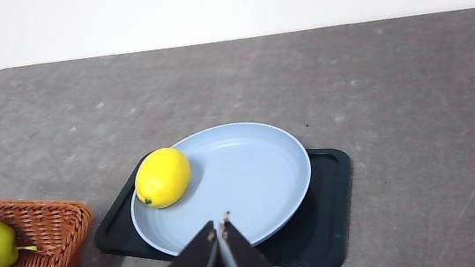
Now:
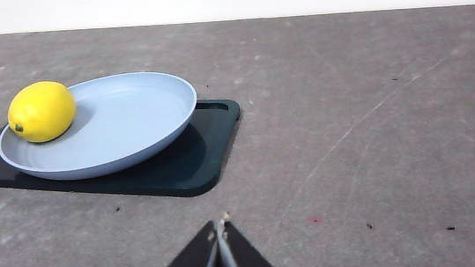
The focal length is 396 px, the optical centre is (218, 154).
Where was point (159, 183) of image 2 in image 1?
[288, 261]
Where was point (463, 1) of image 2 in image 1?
out of view
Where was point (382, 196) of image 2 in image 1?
out of view
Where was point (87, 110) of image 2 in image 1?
[197, 164]
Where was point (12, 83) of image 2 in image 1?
[115, 124]
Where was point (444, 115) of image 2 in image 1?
out of view
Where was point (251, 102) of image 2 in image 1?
[359, 149]
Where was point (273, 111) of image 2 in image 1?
[386, 161]
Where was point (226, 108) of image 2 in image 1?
[335, 161]
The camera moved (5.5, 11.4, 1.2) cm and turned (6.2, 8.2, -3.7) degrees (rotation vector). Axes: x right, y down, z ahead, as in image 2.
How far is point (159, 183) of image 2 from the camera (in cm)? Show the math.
In image 1: (288, 261)
Lens distortion: small
With the camera's turn undone = (288, 261) rotated by (-6.2, -8.2, 3.7) degrees = (224, 309)
Shift in y = 309 − 183 = 126 px
Pixels from centre = 309 − 154 = 155 px
Depth = (focal length × move down − pixels from centre × move ahead) / shift = (396 × 11.4 − 155 × 1.2) / 126 = (4514.4 − 186) / 126 = 4328.4 / 126 = 34.4 cm
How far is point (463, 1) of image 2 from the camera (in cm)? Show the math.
In image 1: out of view, so can't triangulate
Depth by eye ≈ 67.0 cm
